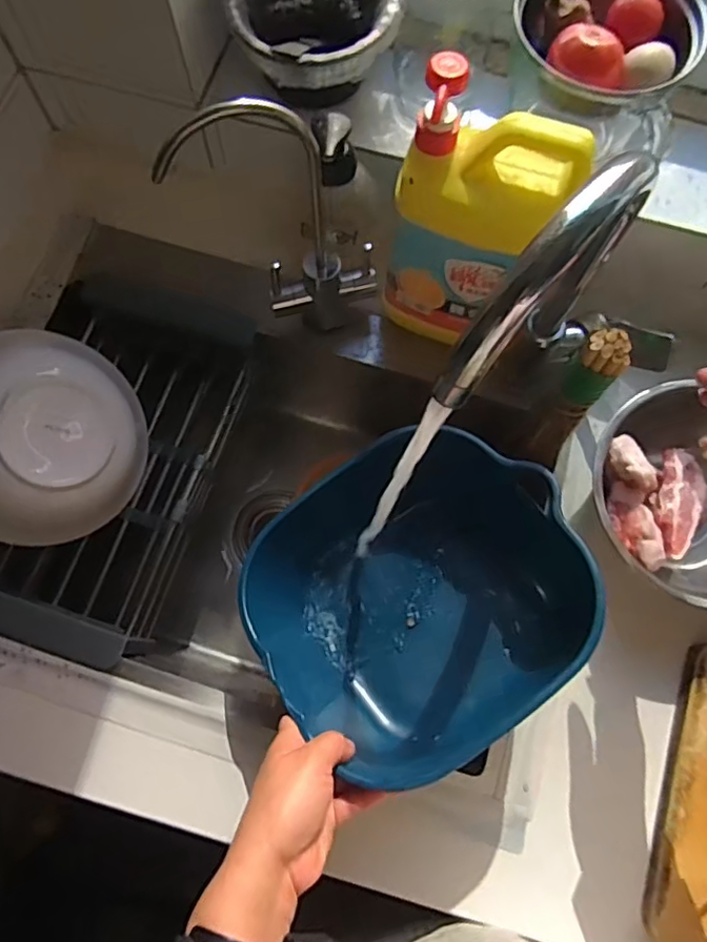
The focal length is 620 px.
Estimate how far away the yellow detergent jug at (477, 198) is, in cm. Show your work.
Endpoints: (527, 112), (400, 327)
Real size ≈ 21.0 cm
Size in pixels = √((527 - 400)² + (327 - 112)²) = 250 px
Distance from the camera = focal length × real size / size in pixels = 620 × 21.0 / 250 = 52.1 cm
